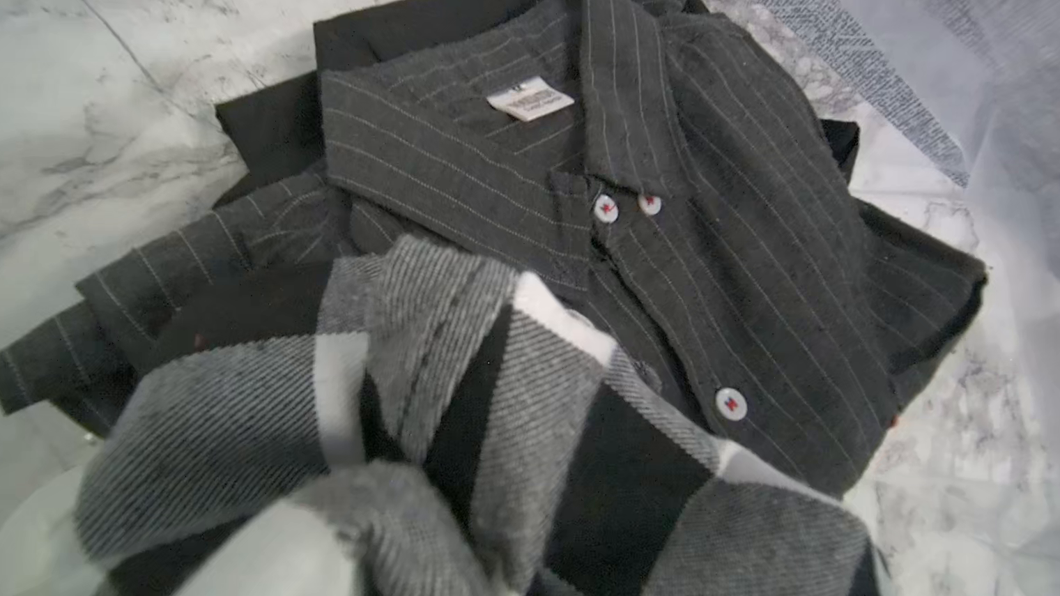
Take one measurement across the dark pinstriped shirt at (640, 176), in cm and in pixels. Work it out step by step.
Real size ≈ 26.3 cm
Endpoints: (408, 55), (951, 340)
Size in pixels = sqrt((951 - 408)^2 + (340 - 55)^2) = 613 px
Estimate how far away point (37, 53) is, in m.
0.178
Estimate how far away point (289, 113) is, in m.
0.186
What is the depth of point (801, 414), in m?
0.172
